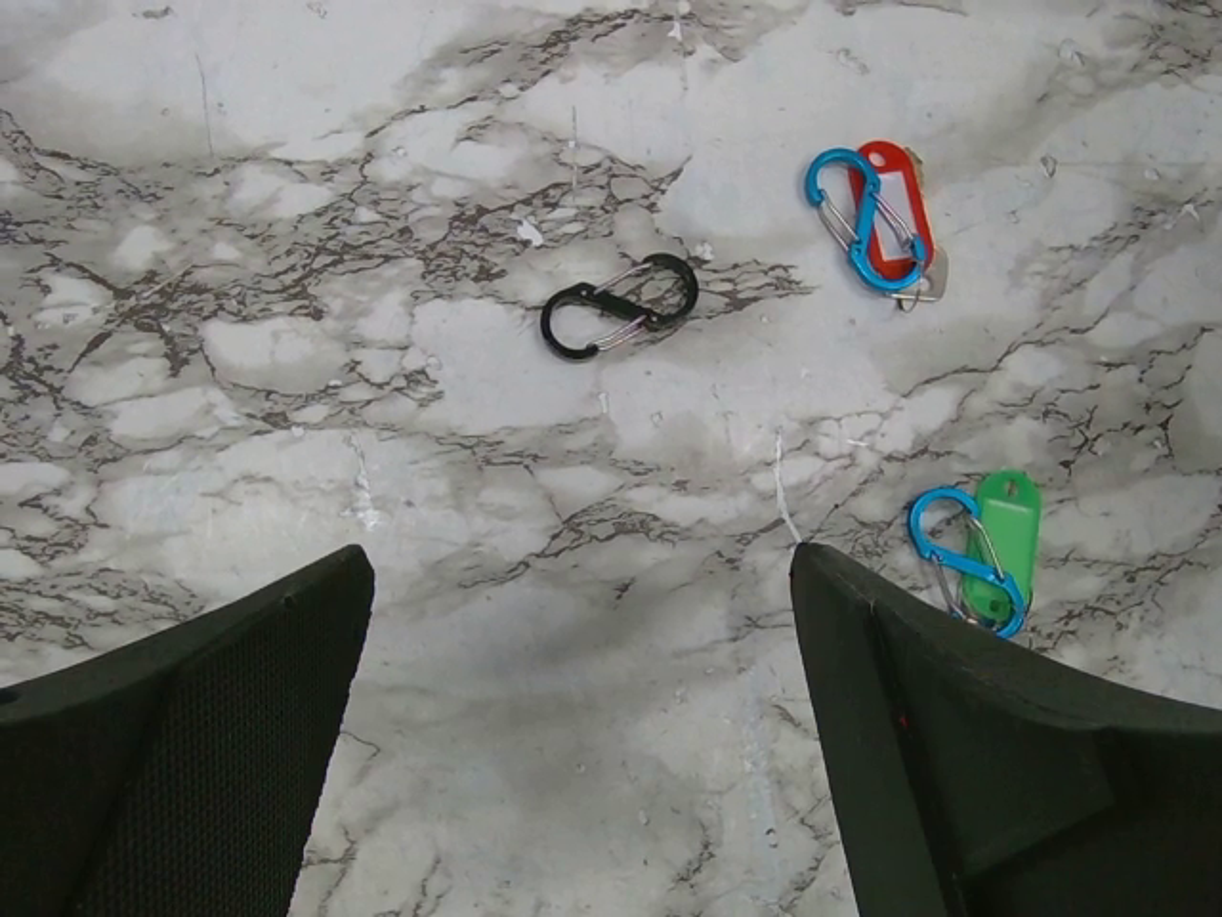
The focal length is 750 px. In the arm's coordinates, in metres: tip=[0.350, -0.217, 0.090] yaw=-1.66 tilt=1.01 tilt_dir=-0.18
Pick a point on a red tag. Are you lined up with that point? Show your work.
Red tag: at (888, 157)
Going straight down, the gripper lands at: (554, 563)
Gap right in the image ~ 0.110 m
Gap up in the image ~ 0.134 m
Image right, in the arm's axes = (cos(yaw), sin(yaw)) = (cos(-1.66), sin(-1.66)) = (-0.089, -0.996)
Image up, in the arm's axes = (-sin(yaw), cos(yaw)) = (0.996, -0.089)
Move = gap right * image right + gap up * image up = 0.110 * (-0.089, -0.996) + 0.134 * (0.996, -0.089) = (0.124, -0.121) m
Goal = tip + move = (0.350, -0.217) + (0.124, -0.121) = (0.474, -0.338) m
Distance to move = sqrt(0.124**2 + (-0.121)**2) = 0.173 m
Lined up (within 0.02 m)? 0.173 >= 0.02, so no
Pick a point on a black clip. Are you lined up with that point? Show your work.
Black clip: at (642, 319)
Going straight down, the gripper lands at: (554, 563)
Gap right in the image ~ 0.026 m
Gap up in the image ~ 0.074 m
Image right, in the arm's axes = (cos(yaw), sin(yaw)) = (cos(-1.66), sin(-1.66)) = (-0.089, -0.996)
Image up, in the arm's axes = (-sin(yaw), cos(yaw)) = (0.996, -0.089)
Move = gap right * image right + gap up * image up = 0.026 * (-0.089, -0.996) + 0.074 * (0.996, -0.089) = (0.071, -0.032) m
Goal = tip + move = (0.350, -0.217) + (0.071, -0.032) = (0.421, -0.249) m
Distance to move = sqrt(0.071**2 + (-0.032)**2) = 0.078 m
Lined up (within 0.02 m)? 0.078 >= 0.02, so no
